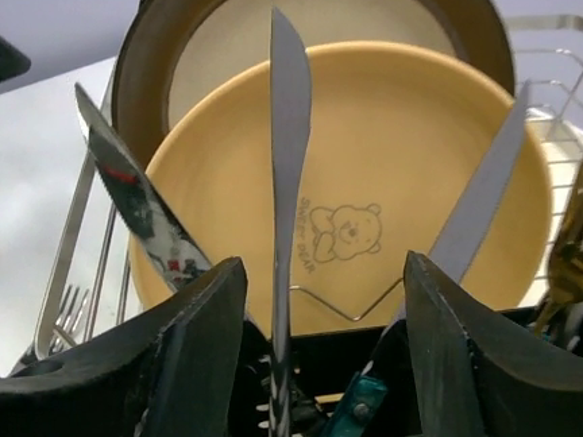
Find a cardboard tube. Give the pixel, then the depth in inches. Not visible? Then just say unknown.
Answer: unknown
Where in the image do you see a teal handle, and how far from the camera (in inches)? Not visible? Then just say unknown.
Answer: (363, 402), 7.8 inches
i need the depth for the spot at (424, 393)
Answer: Roughly 4.7 inches
